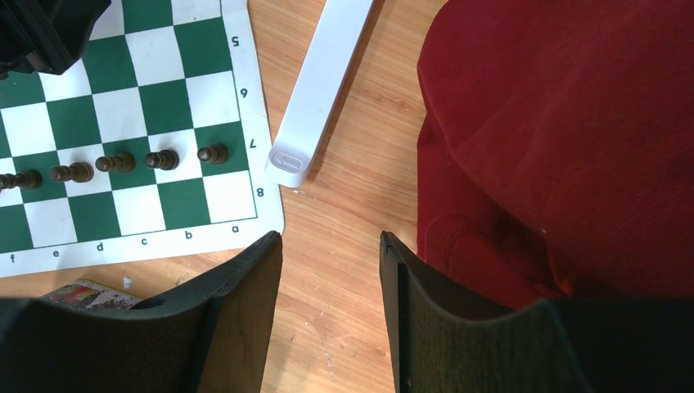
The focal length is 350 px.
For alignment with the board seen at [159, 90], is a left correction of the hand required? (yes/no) yes
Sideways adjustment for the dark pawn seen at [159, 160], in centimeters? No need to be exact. Maybe 12 cm to the left.
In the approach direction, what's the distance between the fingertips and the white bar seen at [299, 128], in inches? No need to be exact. Close to 4 in.
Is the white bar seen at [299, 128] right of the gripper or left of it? That's left.
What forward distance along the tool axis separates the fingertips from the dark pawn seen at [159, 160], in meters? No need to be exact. The dark pawn seen at [159, 160] is 0.10 m ahead.
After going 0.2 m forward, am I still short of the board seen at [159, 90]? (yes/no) no
